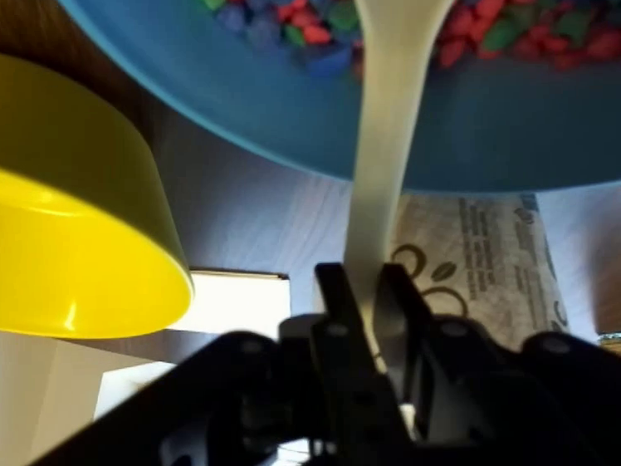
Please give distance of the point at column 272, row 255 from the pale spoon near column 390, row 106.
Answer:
239 mm
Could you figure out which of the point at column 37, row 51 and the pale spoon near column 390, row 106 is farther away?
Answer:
The point at column 37, row 51, I'd say.
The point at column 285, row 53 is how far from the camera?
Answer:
The depth is 149 mm.
